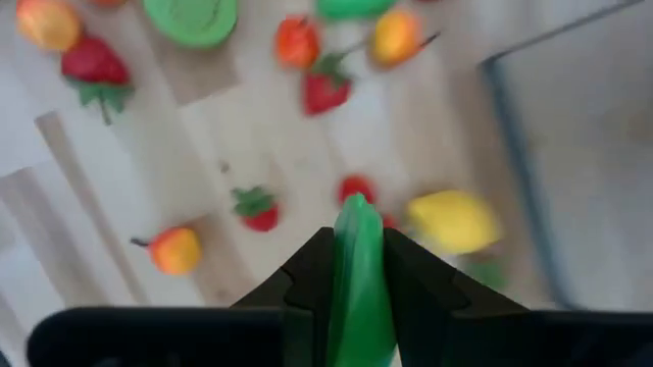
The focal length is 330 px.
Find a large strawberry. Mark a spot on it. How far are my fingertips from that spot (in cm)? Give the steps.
Where the fingertips would meet: at (359, 242), depth: about 10.9 cm
Large strawberry: at (94, 69), depth: about 18.6 cm
Forward = object depth - fingertip depth = 18.6 - 10.9 = 7.7 cm
Right of the fingertips: about -14.2 cm
Down from the fingertips: about -8.4 cm
Total distance = sqrt(forward^2 + right^2 + down^2) = sqrt(7.7^2 + (-14.2)^2 + (-8.4)^2) = 18.2 cm
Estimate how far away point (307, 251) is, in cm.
8.5
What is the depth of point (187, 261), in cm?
21.5
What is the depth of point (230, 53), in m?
0.218
